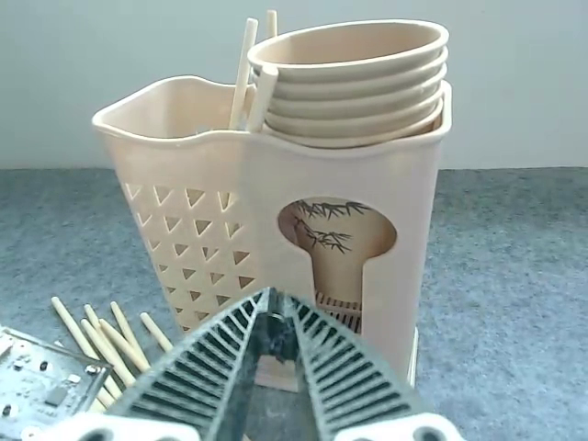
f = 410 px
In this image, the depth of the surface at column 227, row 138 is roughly 15.4 centimeters.
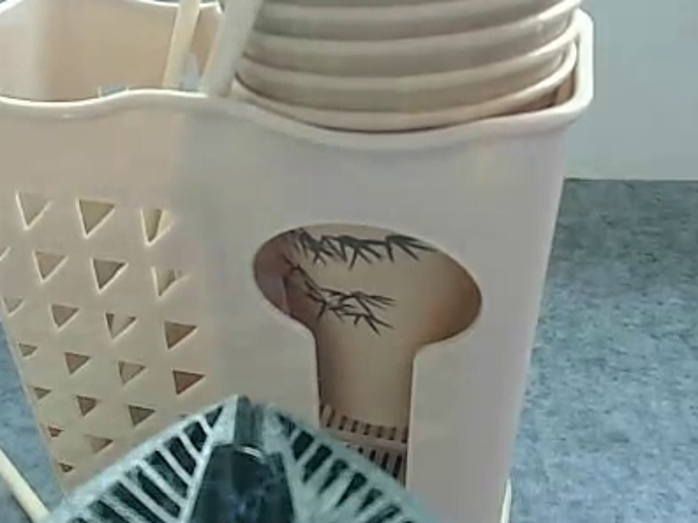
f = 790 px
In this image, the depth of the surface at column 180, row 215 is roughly 16.8 centimeters.
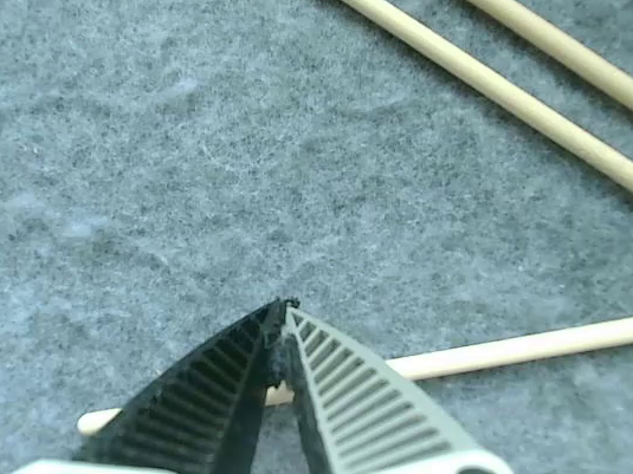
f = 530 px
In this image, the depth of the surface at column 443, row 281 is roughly 13.1 centimeters.
